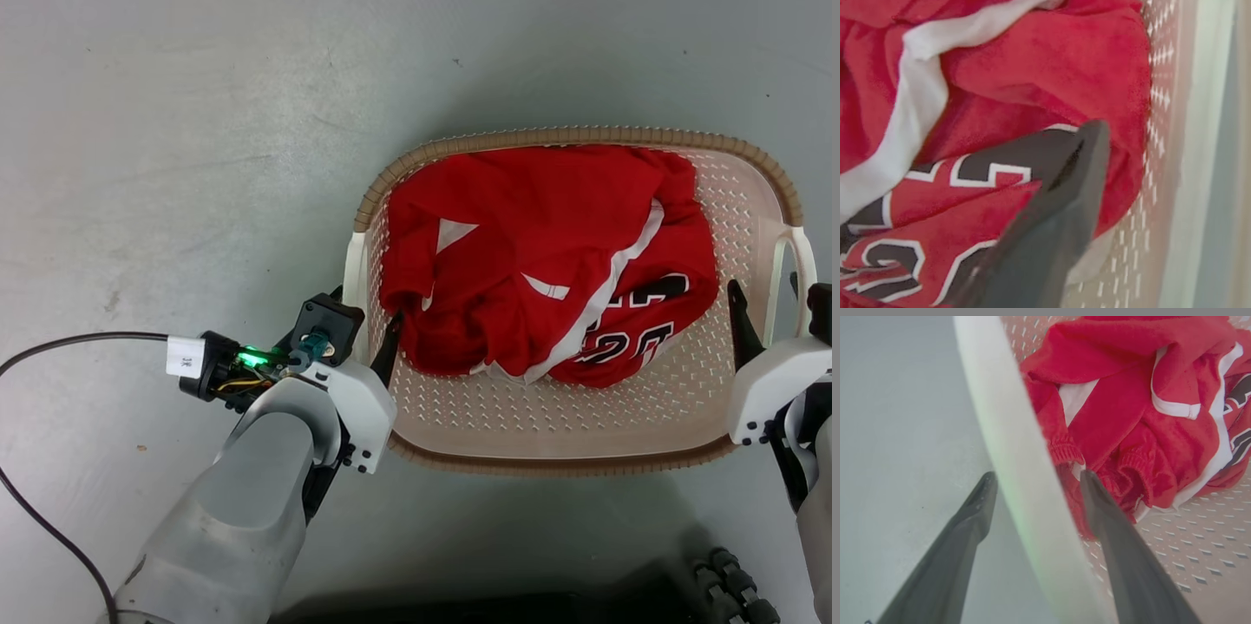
The image puts point x=992, y=102 at a depth of 19.8 cm.
The image puts point x=1014, y=256 at a depth of 9.0 cm.
The image puts point x=1035, y=119 at a depth of 19.9 cm.
The image puts point x=1116, y=24 at a depth of 17.7 cm.
The image puts point x=988, y=15 at a depth of 18.1 cm.
The image puts point x=1003, y=158 at a depth of 19.2 cm.
From the viewpoint of this photo, point x=879, y=192 is 20.1 cm away.
